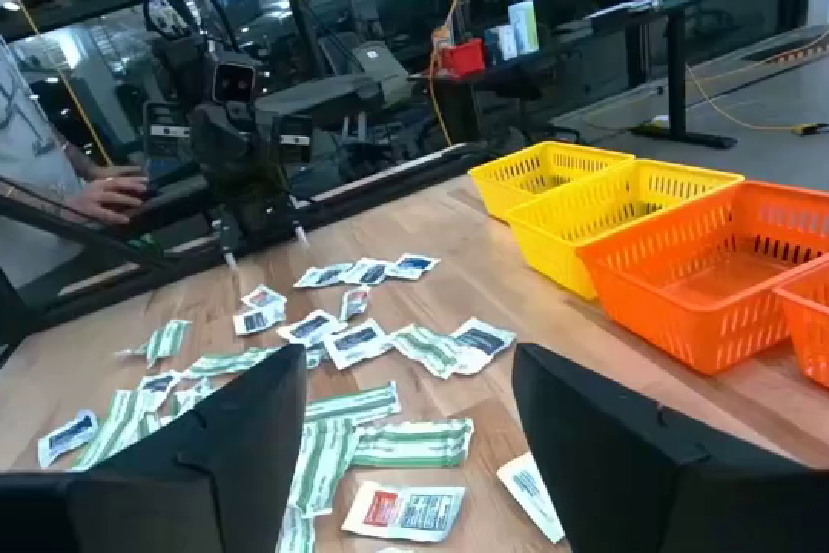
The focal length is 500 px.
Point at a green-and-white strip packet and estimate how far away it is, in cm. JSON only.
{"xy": [410, 444], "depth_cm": 31.5}
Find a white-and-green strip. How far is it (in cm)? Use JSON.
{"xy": [366, 406], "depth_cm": 36.0}
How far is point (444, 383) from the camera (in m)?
0.359
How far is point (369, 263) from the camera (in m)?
0.576
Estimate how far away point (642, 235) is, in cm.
36.3
